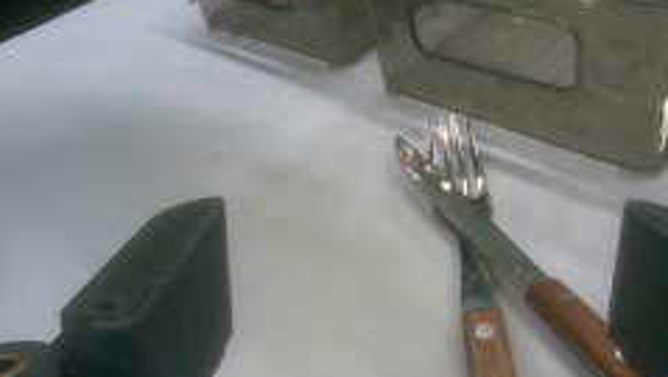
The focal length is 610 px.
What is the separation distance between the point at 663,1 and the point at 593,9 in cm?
2.4

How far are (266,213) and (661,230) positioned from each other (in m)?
0.205

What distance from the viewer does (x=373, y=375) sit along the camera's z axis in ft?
0.658

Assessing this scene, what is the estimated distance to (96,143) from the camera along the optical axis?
0.357 meters

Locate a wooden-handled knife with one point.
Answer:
(599,350)

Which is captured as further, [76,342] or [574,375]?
[574,375]

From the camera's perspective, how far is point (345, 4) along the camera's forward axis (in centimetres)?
33.6

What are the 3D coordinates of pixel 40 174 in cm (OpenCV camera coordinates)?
(-16.2, -0.8, 34.5)

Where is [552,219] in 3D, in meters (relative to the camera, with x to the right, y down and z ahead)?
(0.085, 0.012, 0.233)

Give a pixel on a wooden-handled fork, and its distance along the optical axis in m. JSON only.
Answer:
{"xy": [487, 333], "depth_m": 0.187}

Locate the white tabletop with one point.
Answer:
(236, 224)

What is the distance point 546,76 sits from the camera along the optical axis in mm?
271

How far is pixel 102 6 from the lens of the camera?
525 mm

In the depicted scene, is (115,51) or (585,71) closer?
(585,71)

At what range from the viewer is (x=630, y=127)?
0.744 ft

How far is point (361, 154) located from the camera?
0.291 metres

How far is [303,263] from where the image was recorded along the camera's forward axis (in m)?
0.246

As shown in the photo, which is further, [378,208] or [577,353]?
[378,208]

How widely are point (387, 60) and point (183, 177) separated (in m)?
0.120

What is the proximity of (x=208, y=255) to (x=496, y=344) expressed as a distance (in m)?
0.124
